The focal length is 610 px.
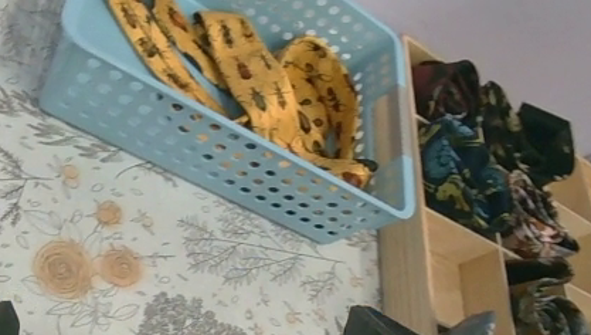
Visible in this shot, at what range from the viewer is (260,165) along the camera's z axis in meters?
0.439

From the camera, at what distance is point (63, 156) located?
1.314ft

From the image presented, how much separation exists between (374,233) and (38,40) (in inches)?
13.48

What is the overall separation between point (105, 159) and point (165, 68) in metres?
0.108

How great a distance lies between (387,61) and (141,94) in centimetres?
28.3

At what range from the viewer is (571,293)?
72.7cm

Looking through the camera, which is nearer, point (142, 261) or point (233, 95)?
point (142, 261)

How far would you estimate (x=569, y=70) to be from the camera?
85.2 cm

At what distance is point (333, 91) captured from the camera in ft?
1.994

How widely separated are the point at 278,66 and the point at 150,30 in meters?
0.113

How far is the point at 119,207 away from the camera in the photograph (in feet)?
1.351

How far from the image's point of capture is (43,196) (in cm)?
37.6

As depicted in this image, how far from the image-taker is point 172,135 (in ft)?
1.368

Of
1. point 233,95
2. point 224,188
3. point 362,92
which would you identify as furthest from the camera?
point 362,92

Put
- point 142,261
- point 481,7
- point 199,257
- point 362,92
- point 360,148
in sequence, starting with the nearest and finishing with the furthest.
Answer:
point 142,261
point 199,257
point 360,148
point 362,92
point 481,7

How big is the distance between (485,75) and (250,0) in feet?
1.312

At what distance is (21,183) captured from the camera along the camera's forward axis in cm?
37.0

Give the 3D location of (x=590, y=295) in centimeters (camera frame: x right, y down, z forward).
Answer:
(32.8, 14.8, 73.6)

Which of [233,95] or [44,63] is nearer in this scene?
[44,63]

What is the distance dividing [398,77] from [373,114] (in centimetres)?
3.9

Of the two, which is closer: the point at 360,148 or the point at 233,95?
the point at 233,95

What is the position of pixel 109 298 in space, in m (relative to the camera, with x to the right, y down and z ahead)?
(-0.120, 0.084, 0.374)

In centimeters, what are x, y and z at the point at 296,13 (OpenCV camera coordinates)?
(-0.2, -13.8, 58.2)
